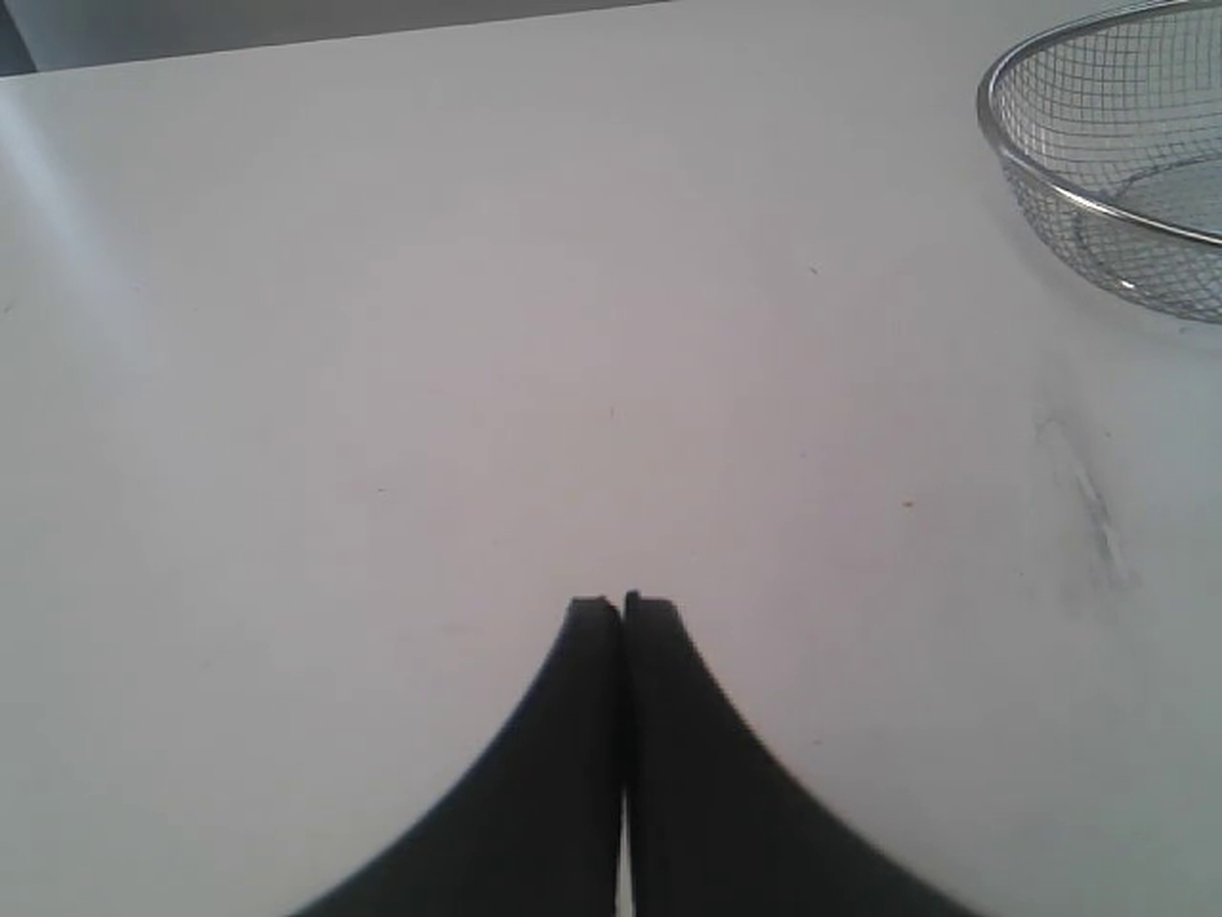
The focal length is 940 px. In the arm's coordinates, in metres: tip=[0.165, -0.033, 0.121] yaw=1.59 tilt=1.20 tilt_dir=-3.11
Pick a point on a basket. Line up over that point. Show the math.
Basket: at (1117, 213)
Going straight down, the gripper lands: below the picture
Error right in the picture ~ 0.163 m
Error up in the picture ~ 0.209 m
Picture right, in the arm's axes = (cos(yaw), sin(yaw)) = (cos(1.59), sin(1.59)) = (-0.019, 1.000)
Picture up, in the arm's axes = (-sin(yaw), cos(yaw)) = (-1.000, -0.019)
Move = error right * picture right + error up * picture up = 0.163 * (-0.019, 1.000) + 0.209 * (-1.000, -0.019) = (-0.212, 0.159) m
Target = tip + move = (0.165, -0.033) + (-0.212, 0.159) = (-0.047, 0.126) m
Length of the move = sqrt((-0.212)**2 + 0.159**2) = 0.265 m
Lined up before the move (within 0.02 m)? 0.265 >= 0.02, so no
